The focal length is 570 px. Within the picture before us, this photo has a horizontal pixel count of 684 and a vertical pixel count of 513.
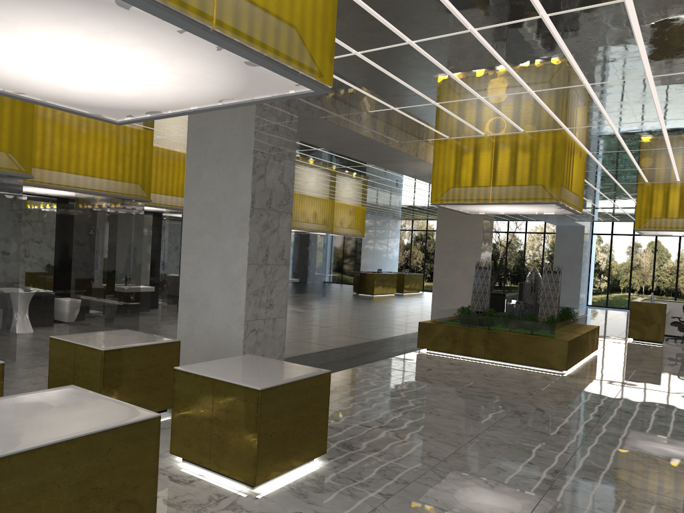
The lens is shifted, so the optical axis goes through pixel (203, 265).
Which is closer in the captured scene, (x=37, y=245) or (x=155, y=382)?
(x=155, y=382)

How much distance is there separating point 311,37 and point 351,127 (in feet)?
26.0

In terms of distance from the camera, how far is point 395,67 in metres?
9.82

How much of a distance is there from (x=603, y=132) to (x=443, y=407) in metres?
8.58

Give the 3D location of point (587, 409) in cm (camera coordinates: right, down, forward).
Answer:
(714, 268, 1061)

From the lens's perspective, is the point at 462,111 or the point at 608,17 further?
the point at 462,111

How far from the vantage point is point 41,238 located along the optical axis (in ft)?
54.3

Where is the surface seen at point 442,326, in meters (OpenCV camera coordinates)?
(6.61, 1.71, 15.77)

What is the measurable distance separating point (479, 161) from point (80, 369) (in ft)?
39.3

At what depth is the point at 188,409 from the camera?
671 centimetres

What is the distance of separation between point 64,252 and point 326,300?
18580 millimetres

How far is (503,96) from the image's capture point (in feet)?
36.7

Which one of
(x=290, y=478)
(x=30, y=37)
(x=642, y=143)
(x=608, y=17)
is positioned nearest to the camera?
(x=30, y=37)

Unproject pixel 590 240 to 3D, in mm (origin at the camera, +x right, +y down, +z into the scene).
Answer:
(26528, -1672, 39102)

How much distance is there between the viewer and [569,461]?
7.67 metres

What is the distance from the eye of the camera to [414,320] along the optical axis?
80.1 feet

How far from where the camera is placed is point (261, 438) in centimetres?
610

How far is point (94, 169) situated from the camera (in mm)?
15015

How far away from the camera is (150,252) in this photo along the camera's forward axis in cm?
2198

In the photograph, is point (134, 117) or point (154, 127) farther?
point (154, 127)

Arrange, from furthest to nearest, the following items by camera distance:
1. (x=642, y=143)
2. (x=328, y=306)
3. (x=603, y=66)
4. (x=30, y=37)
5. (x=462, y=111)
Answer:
(x=328, y=306), (x=642, y=143), (x=462, y=111), (x=603, y=66), (x=30, y=37)

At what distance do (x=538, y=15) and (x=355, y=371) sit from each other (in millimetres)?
7893

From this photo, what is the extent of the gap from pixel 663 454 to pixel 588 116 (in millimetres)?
7442
